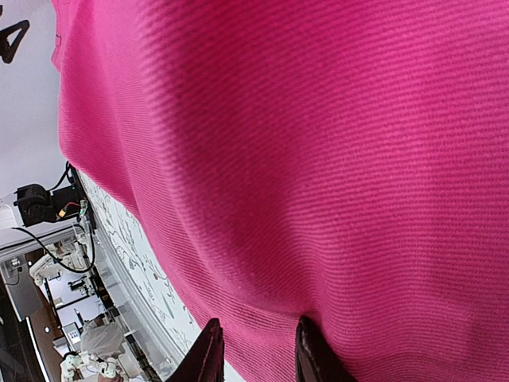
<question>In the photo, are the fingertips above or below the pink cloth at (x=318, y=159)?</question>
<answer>below</answer>
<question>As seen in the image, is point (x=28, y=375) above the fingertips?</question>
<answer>no</answer>
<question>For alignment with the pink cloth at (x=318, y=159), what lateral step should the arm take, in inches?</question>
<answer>right 0.6 inches</answer>
